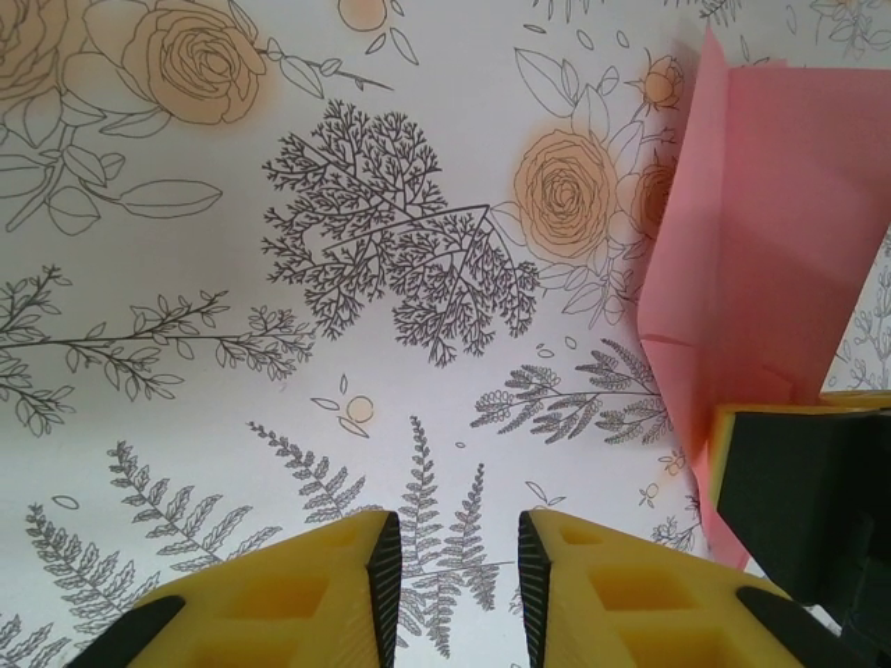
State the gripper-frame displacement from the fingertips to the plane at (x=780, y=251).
Right: 4.3 inches, up: 0.7 inches, forward: 4.2 inches.

